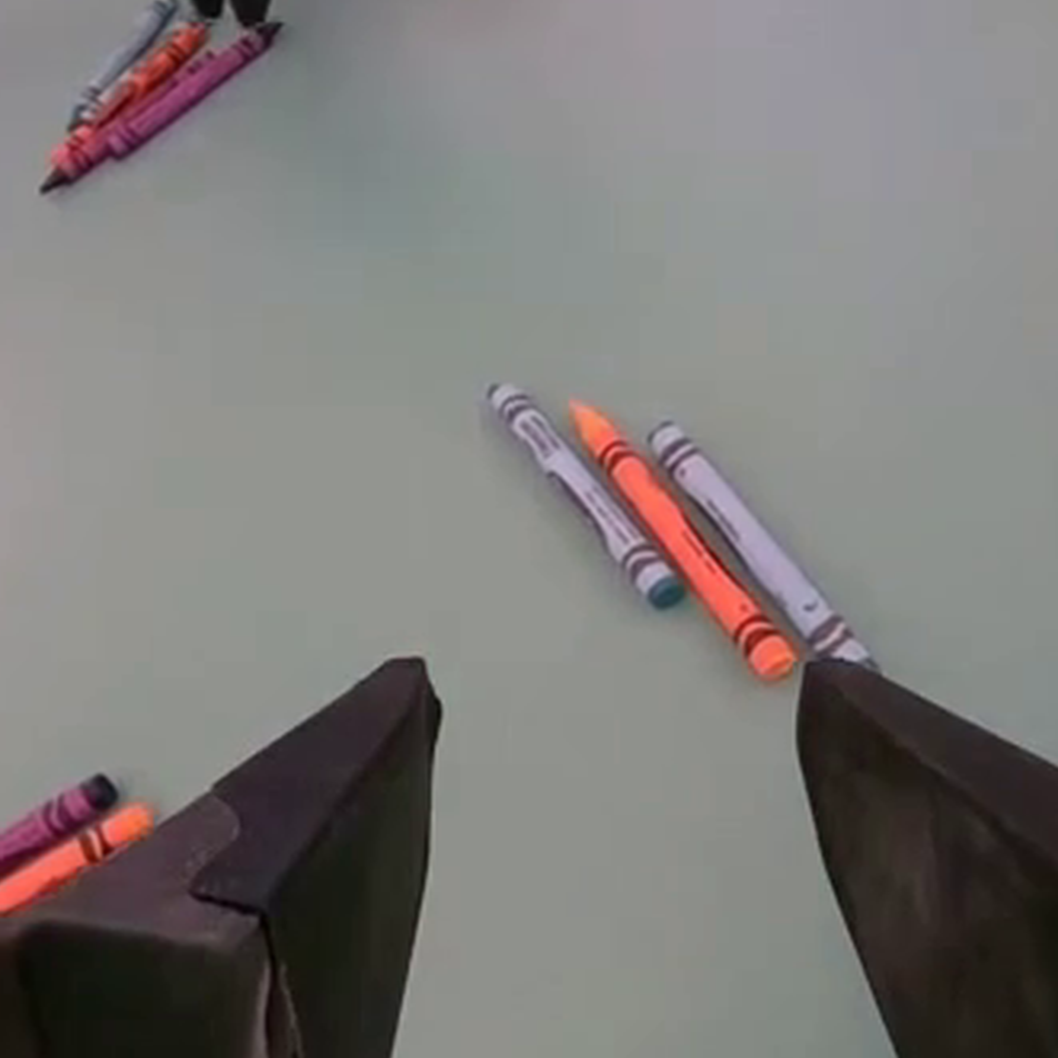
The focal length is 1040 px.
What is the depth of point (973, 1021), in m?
0.073
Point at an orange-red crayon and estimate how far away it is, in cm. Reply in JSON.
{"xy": [762, 647], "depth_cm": 22.2}
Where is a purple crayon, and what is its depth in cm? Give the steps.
Pixel: (215, 68)
Edges: (50, 190), (277, 23)
Size in pixels = sqrt((277 - 50)^2 + (190 - 23)^2) = 282 px
Physical size: about 11.7 cm
Distance = focal length * physical size / size in pixels = 1040 * 11.7 / 282 = 43.1 cm
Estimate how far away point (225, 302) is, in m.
0.346
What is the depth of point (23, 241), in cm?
40.6
